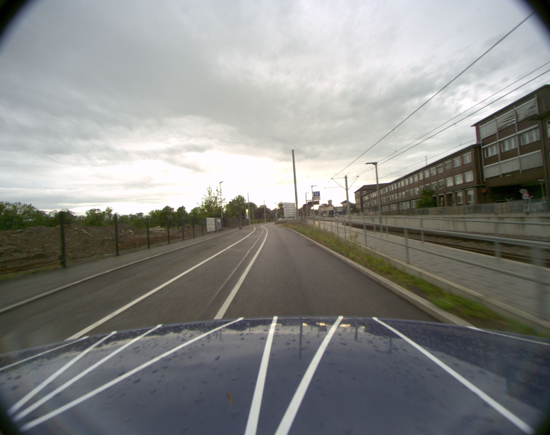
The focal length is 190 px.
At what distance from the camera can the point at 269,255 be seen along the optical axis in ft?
28.9

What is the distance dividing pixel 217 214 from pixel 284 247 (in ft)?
168

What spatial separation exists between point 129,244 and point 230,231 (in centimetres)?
1232

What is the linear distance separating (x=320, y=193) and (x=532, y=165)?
3618 centimetres

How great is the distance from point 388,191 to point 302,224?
67.2 m

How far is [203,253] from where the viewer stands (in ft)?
32.5

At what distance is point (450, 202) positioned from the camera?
45744 mm

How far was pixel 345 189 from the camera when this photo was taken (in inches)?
1089

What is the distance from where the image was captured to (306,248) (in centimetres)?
1078

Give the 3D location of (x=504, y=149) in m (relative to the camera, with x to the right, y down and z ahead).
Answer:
(43.99, -13.53, 37.27)

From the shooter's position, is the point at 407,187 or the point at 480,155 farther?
the point at 407,187

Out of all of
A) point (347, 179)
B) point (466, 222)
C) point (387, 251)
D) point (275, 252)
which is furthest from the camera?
point (347, 179)

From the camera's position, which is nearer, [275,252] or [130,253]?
[275,252]

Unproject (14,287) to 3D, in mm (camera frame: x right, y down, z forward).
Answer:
(-7482, 1932, 5530)

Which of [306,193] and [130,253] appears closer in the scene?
[130,253]

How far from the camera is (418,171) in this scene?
56653 mm

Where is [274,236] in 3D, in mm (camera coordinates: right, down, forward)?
(-186, 1580, 18279)

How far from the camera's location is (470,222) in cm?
1414

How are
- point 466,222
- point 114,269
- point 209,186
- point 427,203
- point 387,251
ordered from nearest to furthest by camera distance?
point 387,251, point 114,269, point 466,222, point 427,203, point 209,186

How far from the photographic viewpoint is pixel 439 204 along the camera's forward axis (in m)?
48.7

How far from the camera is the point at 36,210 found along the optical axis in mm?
71152

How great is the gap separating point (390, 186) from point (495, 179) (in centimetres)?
4198

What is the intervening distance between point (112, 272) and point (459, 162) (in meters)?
59.6
